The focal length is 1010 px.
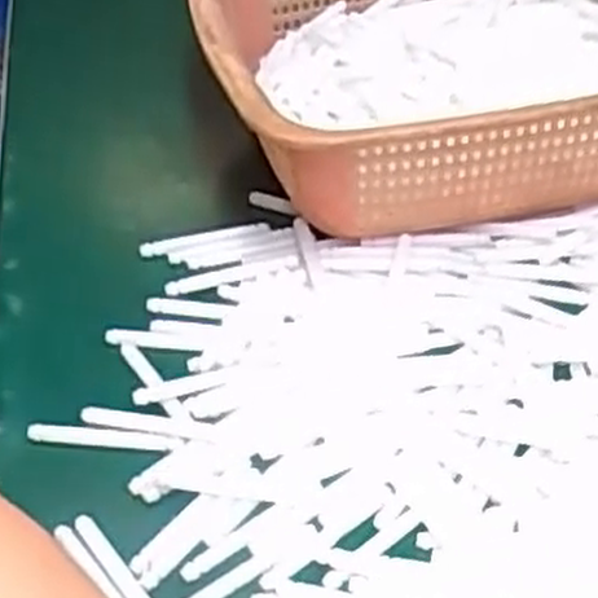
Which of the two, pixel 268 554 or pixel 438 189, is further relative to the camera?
pixel 438 189

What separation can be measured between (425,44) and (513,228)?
0.118 metres

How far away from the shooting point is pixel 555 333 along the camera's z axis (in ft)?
1.350

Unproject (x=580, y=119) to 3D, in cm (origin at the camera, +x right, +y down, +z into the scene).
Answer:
(11.6, -7.4, 41.1)

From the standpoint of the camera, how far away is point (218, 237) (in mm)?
471

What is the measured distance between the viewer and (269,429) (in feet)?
1.261

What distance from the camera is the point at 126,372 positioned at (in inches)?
16.34

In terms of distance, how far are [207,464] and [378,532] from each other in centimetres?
6.9

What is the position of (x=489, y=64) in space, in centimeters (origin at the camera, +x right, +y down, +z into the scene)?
(9.7, -11.8, 51.1)

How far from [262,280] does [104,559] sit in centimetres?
14.6

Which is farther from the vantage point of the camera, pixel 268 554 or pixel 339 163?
pixel 339 163

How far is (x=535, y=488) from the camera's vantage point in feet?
1.163

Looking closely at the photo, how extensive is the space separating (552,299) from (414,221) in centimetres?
7.0

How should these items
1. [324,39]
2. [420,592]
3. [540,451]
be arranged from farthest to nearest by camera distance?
[324,39], [540,451], [420,592]

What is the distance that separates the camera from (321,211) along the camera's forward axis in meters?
0.447

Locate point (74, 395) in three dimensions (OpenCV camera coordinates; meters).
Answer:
(-0.088, 0.038, 0.408)

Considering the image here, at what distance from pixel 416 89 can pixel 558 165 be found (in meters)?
0.103

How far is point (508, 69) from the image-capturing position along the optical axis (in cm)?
51.3

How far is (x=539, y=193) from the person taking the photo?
0.448 metres

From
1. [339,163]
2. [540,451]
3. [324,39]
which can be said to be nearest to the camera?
[540,451]

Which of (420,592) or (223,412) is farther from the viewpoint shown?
(223,412)

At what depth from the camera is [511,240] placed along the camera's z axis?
44.9 cm

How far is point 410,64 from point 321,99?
4.8cm
